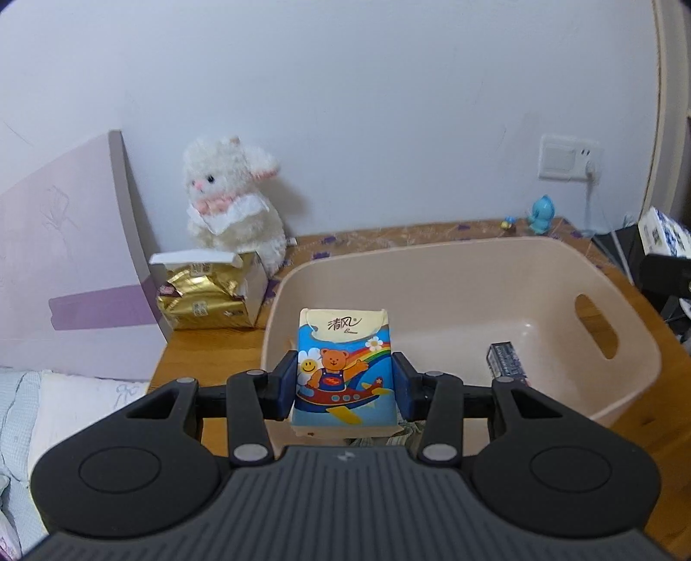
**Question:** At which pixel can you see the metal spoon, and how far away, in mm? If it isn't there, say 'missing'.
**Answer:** missing

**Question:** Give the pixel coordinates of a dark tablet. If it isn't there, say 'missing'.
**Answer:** missing

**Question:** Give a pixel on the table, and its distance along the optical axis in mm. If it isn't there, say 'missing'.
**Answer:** [203, 358], 374 mm

